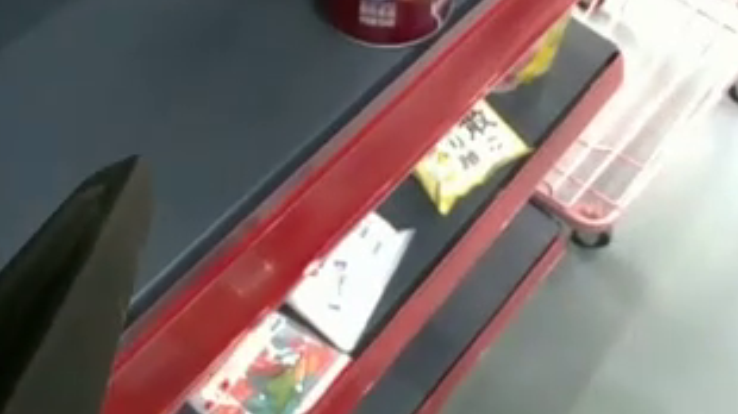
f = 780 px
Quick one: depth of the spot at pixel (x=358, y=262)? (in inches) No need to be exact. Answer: About 29 inches from the camera.
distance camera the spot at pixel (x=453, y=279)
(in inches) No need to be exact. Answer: The spot at pixel (x=453, y=279) sits about 32 inches away.
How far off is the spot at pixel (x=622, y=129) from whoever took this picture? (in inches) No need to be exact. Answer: Maybe 53 inches.
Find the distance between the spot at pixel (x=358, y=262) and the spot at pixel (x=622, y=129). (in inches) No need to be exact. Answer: Best guess: 30 inches.
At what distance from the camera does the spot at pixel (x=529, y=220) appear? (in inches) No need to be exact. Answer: I'd estimate 50 inches.
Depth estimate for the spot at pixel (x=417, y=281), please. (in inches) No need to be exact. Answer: I'd estimate 30 inches.
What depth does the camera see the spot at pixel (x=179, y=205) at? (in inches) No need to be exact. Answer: Its depth is about 13 inches.
